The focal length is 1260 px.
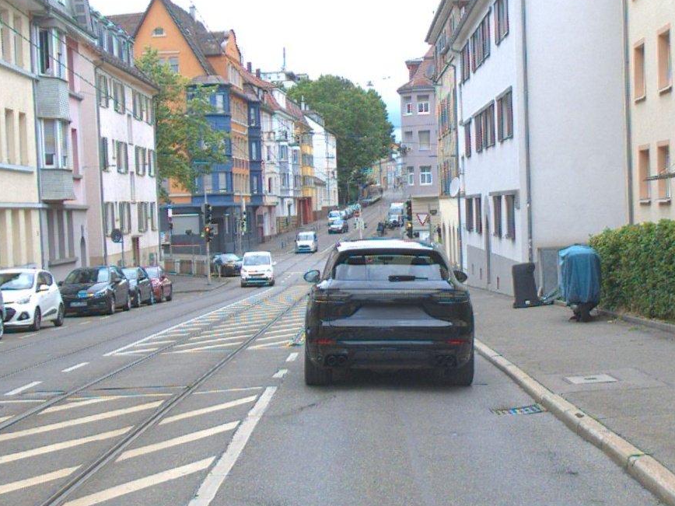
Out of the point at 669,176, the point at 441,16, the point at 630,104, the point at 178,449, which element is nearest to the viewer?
the point at 178,449

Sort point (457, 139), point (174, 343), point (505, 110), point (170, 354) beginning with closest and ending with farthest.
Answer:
point (170, 354)
point (174, 343)
point (505, 110)
point (457, 139)

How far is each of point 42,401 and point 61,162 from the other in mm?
35076

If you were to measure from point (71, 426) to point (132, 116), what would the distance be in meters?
56.6

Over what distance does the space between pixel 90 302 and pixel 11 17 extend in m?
11.3

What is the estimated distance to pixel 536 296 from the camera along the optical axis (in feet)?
101

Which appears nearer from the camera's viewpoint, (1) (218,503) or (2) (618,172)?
(1) (218,503)

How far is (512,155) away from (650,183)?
15.9 ft

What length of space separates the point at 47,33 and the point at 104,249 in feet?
43.0

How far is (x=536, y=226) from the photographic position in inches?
1385

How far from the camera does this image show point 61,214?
168 ft

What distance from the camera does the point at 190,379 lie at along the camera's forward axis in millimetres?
16474

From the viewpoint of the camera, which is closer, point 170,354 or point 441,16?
point 170,354

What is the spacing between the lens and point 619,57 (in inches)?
1375

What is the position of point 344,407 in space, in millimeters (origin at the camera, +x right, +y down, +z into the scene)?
(79, 1457, 12415)

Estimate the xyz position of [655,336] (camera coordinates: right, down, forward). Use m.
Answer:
(4.81, 1.20, 18.76)

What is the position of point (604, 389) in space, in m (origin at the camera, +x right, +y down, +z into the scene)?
(2.73, 1.33, 12.72)

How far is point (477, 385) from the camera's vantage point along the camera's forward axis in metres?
14.3

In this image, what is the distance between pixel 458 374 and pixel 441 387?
53 centimetres

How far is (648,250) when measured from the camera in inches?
827

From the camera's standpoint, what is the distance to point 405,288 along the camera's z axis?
1363cm

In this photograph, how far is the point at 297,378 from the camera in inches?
609
